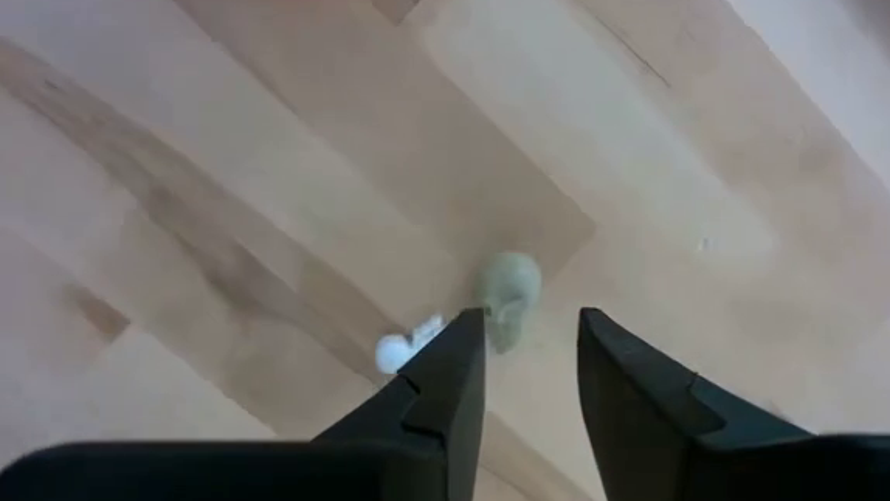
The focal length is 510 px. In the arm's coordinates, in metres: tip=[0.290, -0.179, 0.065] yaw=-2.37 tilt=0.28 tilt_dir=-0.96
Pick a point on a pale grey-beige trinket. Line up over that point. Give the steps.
Pale grey-beige trinket: at (507, 287)
Where the gripper would land: (513, 287)
Offset right in the image ~ -0.001 m
Offset up in the image ~ 0.000 m
Image right, in the arm's axes = (cos(yaw), sin(yaw)) = (cos(-2.37), sin(-2.37)) = (-0.717, -0.697)
Image up, in the arm's axes = (-sin(yaw), cos(yaw)) = (0.697, -0.717)
Move = offset right * image right + offset up * image up = -0.001 * (-0.717, -0.697) + 0.000 * (0.697, -0.717) = (0.001, 0.001) m
New position = tip + move = (0.290, -0.179) + (0.001, 0.001) = (0.291, -0.178) m
Distance to move = sqrt(0.001**2 + 0.001**2) = 0.001 m
Lined up before moving (within 0.02 m)? 0.001 < 0.02, so yes
